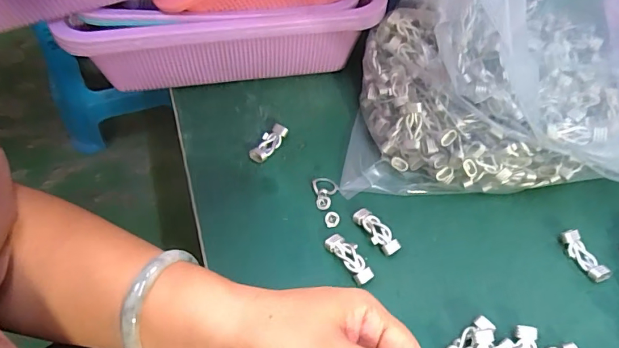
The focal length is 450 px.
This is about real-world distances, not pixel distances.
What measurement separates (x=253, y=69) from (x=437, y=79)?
0.602ft

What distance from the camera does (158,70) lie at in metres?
0.425

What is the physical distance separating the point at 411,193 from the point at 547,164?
0.376 ft

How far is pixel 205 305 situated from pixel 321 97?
0.966 feet

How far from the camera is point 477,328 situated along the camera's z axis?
0.318 m

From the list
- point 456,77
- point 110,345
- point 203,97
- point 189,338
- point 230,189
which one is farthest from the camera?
point 203,97

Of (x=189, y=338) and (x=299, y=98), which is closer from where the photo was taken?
(x=189, y=338)

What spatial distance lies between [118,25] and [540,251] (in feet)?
1.329

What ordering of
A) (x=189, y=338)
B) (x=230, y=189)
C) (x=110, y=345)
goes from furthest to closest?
1. (x=230, y=189)
2. (x=110, y=345)
3. (x=189, y=338)

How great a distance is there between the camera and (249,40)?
1.317 feet

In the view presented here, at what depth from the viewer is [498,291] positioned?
34.5 centimetres

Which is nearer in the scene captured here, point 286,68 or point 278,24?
point 278,24

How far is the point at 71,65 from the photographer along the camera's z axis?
115.7 cm

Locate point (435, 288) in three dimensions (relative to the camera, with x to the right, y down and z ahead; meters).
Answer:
(0.098, 0.089, 0.345)

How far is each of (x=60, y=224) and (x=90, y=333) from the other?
0.069 metres

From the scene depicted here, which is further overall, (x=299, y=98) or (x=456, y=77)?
(x=299, y=98)

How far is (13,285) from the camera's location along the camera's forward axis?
259 mm

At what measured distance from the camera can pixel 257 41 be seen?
40.3cm

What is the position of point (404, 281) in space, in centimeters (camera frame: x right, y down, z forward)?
(7.4, 8.4, 34.6)

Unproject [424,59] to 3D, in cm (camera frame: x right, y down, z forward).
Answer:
(10.4, -10.4, 41.4)

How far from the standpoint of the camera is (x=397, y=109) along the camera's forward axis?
40.9cm

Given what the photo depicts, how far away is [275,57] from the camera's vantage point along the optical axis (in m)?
0.439

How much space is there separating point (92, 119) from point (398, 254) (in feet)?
3.772
